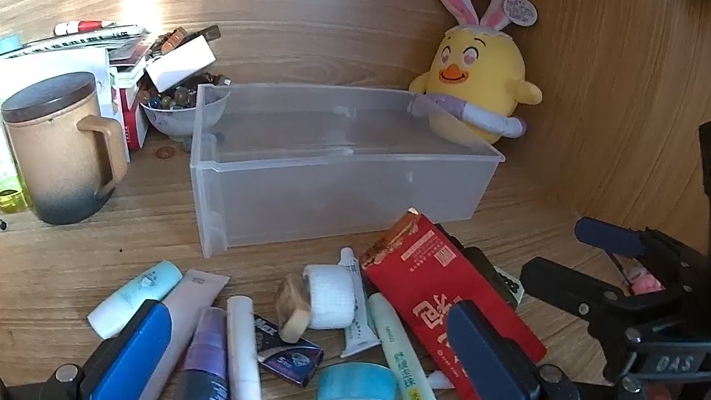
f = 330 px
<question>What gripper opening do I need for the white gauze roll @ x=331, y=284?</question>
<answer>approximately 2.5 cm</answer>
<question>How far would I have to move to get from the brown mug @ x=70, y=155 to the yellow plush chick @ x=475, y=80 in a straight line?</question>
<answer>approximately 43.9 cm</answer>
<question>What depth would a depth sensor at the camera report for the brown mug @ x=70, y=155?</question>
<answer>approximately 20.5 cm</answer>
